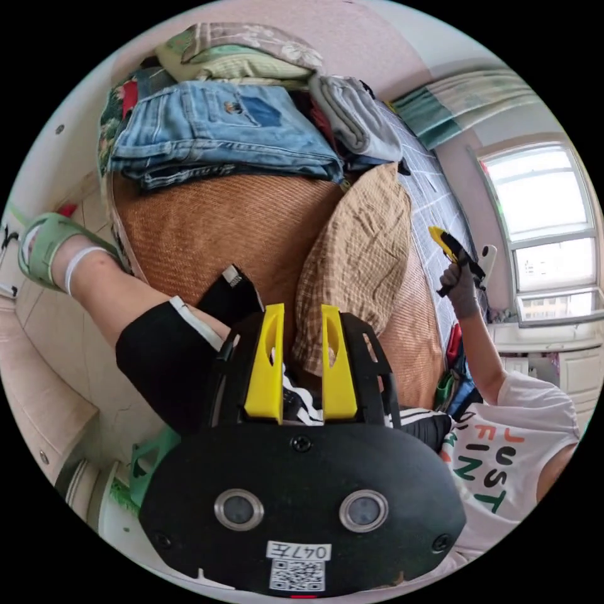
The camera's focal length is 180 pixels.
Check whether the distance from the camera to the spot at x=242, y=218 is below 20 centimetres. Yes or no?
no
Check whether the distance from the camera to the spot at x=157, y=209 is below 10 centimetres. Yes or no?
no
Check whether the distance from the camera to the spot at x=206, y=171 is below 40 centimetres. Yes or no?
yes
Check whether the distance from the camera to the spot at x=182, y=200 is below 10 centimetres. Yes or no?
no
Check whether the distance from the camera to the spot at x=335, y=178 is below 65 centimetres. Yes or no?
yes
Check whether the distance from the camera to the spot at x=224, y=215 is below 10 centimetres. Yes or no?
no
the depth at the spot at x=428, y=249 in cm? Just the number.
62.5
